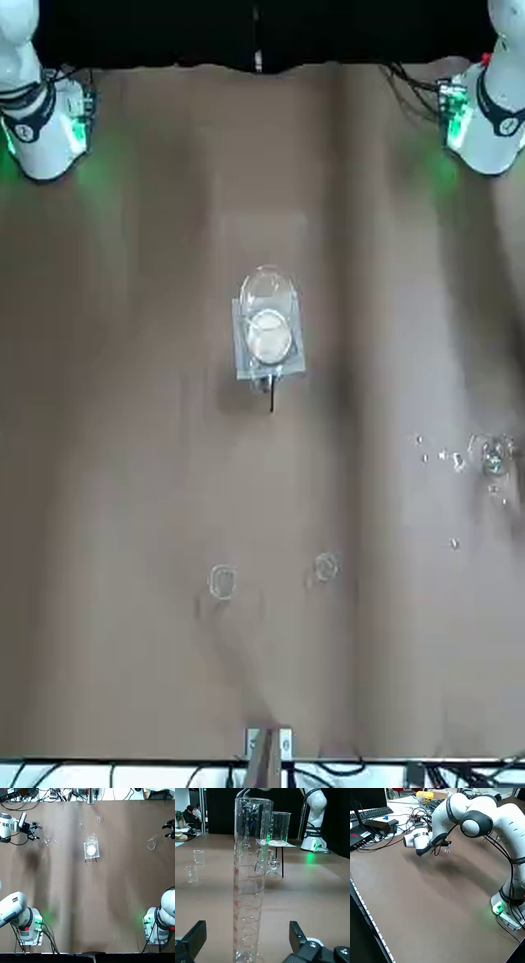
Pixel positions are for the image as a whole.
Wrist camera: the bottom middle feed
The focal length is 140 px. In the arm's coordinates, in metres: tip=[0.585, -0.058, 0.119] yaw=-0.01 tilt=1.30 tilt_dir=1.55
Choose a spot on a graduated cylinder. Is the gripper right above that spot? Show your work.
Graduated cylinder: at (249, 878)
Going straight down, the gripper lands at: (248, 922)
Error right in the picture ≈ 0.000 m
Error up in the picture ≈ 0.005 m
Picture right, in the arm's axes = (cos(yaw), sin(yaw)) = (cos(-0.01), sin(-0.01)) = (1.000, -0.010)
Picture up, in the arm's axes = (-sin(yaw), cos(yaw)) = (0.010, 1.000)
Move = error right × picture right + error up × picture up = 0.000 × (1.000, -0.010) + 0.005 × (0.010, 1.000) = (0.000, 0.005) m
New position = tip + move = (0.585, -0.058) + (0.000, 0.005) = (0.585, -0.053) m
Distance to move = √(0.000² + 0.005²) = 0.005 m
Lined up (within 0.02 m)? 0.005 < 0.02, so yes
